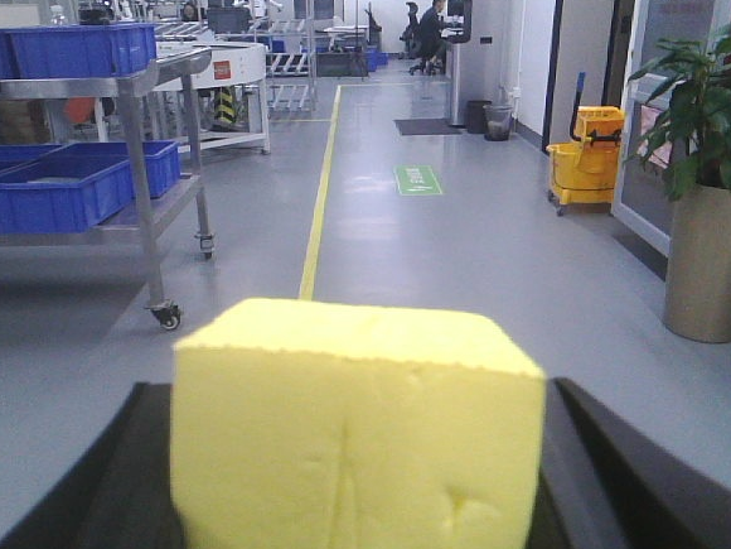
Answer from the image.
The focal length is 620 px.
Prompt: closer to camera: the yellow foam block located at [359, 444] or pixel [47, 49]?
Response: The yellow foam block located at [359, 444] is closer to the camera.

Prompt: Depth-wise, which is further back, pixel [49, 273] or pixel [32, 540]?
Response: Probably pixel [49, 273].

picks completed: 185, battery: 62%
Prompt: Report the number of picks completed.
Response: 185 picks

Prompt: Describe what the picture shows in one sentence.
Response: A yellow block-like object is held close to the camera in an industrial workspace with a grey floor, a metal rack of blue bins on the left, and a potted plant on the right.

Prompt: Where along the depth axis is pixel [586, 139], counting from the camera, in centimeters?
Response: About 311 cm.

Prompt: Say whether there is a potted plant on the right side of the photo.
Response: Yes, there is.

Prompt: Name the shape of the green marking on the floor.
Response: Rectangular

